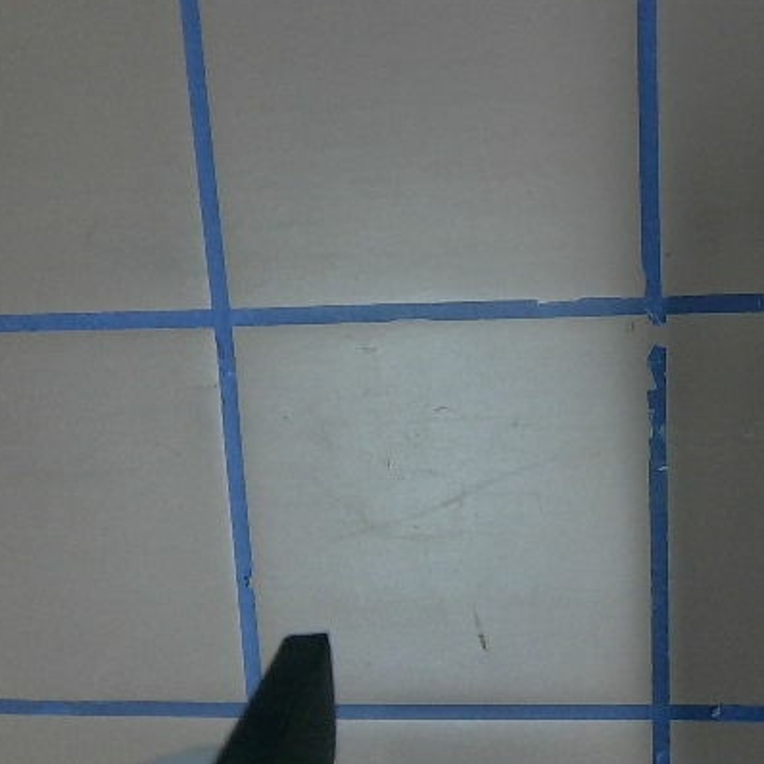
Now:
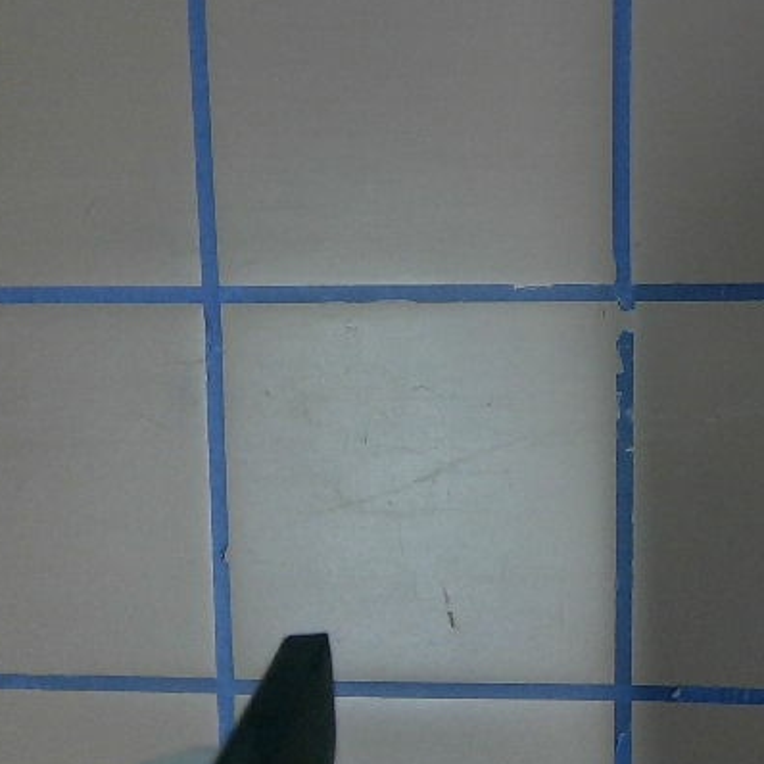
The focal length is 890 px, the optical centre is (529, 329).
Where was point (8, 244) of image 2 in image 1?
[9, 271]
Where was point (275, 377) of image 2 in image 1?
[292, 401]
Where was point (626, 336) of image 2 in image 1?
[658, 351]
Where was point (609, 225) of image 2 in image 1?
[637, 235]
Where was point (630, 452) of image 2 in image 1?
[664, 470]
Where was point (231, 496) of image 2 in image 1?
[252, 522]
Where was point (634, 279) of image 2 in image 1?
[665, 291]
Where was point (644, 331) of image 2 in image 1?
[676, 345]
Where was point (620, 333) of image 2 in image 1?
[652, 348]
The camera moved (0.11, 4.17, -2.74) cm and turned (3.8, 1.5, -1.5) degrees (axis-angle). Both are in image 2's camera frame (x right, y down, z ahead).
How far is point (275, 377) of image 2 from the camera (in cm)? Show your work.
Same point in image 1: (292, 401)
Lens distortion: small
Without the rotation = (292, 401) rotated by (-3.8, -1.5, 1.5) degrees = (262, 455)
Disparity in y = 455 - 377 = 78 px
Pixels from centre = 455 - 329 = 126 px
Depth = (focal length · move down - pixels from centre · move ahead) / disparity = (890 · 4.17 - 126 · (-2.74)) / 78 = (3711.3 - (-345.24)) / 78 = 4056.54 / 78 = 52.0 cm
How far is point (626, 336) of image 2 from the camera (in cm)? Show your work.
Same point in image 1: (658, 351)
Lens distortion: small
Without the rotation = (658, 351) rotated by (-3.8, -1.5, 1.5) degrees = (633, 413)
Disparity in y = 413 - 336 = 77 px
Pixels from centre = 413 - 329 = 84 px
Depth = (focal length · move down - pixels from centre · move ahead) / disparity = (890 · 4.17 - 84 · (-2.74)) / 77 = (3711.3 - (-230.16)) / 77 = 3941.46 / 77 = 51.2 cm
